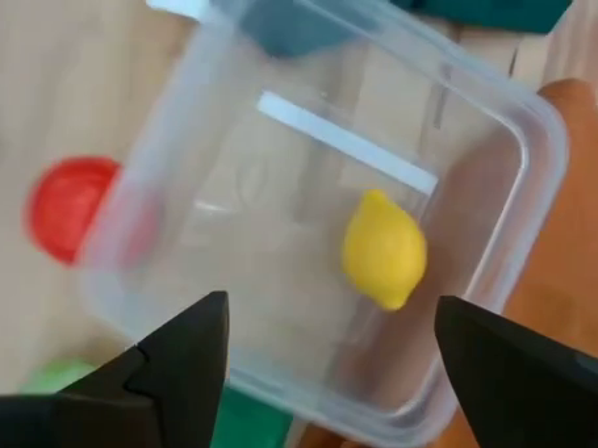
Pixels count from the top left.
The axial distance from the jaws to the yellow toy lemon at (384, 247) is 11 cm.
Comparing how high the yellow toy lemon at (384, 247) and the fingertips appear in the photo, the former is higher.
